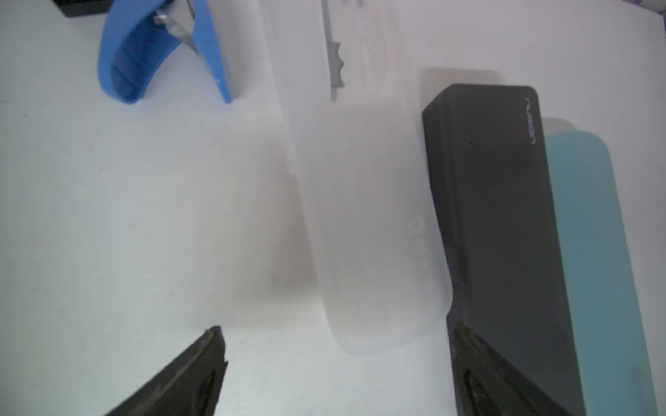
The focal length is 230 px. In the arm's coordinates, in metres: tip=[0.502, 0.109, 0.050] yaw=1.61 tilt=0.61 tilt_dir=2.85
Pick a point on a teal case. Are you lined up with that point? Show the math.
Teal case: at (595, 251)
Going straight down, the gripper lands at: (326, 310)
Offset right in the picture: about 0.215 m
Offset up in the picture: about 0.029 m
Picture right, in the arm's axes = (cos(yaw), sin(yaw)) = (cos(1.61), sin(1.61)) = (-0.039, 0.999)
Picture up, in the arm's axes = (-sin(yaw), cos(yaw)) = (-0.999, -0.039)
Move = offset right * picture right + offset up * picture up = 0.215 * (-0.039, 0.999) + 0.029 * (-0.999, -0.039) = (-0.037, 0.214) m
New position = tip + move = (0.502, 0.109) + (-0.037, 0.214) = (0.465, 0.323) m
Length of the move = sqrt((-0.037)^2 + 0.214^2) = 0.217 m
Lined up (within 0.02 m)? 0.217 >= 0.02, so no
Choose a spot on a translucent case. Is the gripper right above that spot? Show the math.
Translucent case: at (372, 234)
Going straight down, the gripper lands at: (326, 310)
Offset right in the picture: about 0.029 m
Offset up in the picture: about 0.041 m
Picture right, in the arm's axes = (cos(yaw), sin(yaw)) = (cos(1.61), sin(1.61)) = (-0.039, 0.999)
Picture up, in the arm's axes = (-sin(yaw), cos(yaw)) = (-0.999, -0.039)
Move = offset right * picture right + offset up * picture up = 0.029 * (-0.039, 0.999) + 0.041 * (-0.999, -0.039) = (-0.042, 0.027) m
New position = tip + move = (0.502, 0.109) + (-0.042, 0.027) = (0.460, 0.136) m
Length of the move = sqrt((-0.042)^2 + 0.027^2) = 0.050 m
Lined up (within 0.02 m)? 0.050 >= 0.02, so no
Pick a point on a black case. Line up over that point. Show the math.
Black case: at (496, 216)
Going straight down, the gripper lands at: (326, 310)
Offset right in the picture: about 0.099 m
Offset up in the picture: about 0.051 m
Picture right, in the arm's axes = (cos(yaw), sin(yaw)) = (cos(1.61), sin(1.61)) = (-0.039, 0.999)
Picture up, in the arm's axes = (-sin(yaw), cos(yaw)) = (-0.999, -0.039)
Move = offset right * picture right + offset up * picture up = 0.099 * (-0.039, 0.999) + 0.051 * (-0.999, -0.039) = (-0.055, 0.097) m
New position = tip + move = (0.502, 0.109) + (-0.055, 0.097) = (0.447, 0.206) m
Length of the move = sqrt((-0.055)^2 + 0.097^2) = 0.112 m
Lined up already (within 0.02 m)? 0.112 >= 0.02, so no
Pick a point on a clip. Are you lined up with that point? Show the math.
Clip: at (162, 54)
Going straight down, the gripper lands at: (326, 310)
Offset right in the picture: about -0.088 m
Offset up in the picture: about 0.126 m
Picture right, in the arm's axes = (cos(yaw), sin(yaw)) = (cos(1.61), sin(1.61)) = (-0.039, 0.999)
Picture up, in the arm's axes = (-sin(yaw), cos(yaw)) = (-0.999, -0.039)
Move = offset right * picture right + offset up * picture up = -0.088 * (-0.039, 0.999) + 0.126 * (-0.999, -0.039) = (-0.122, -0.093) m
New position = tip + move = (0.502, 0.109) + (-0.122, -0.093) = (0.380, 0.016) m
Length of the move = sqrt((-0.122)^2 + (-0.093)^2) = 0.153 m
Lined up (within 0.02 m)? 0.153 >= 0.02, so no
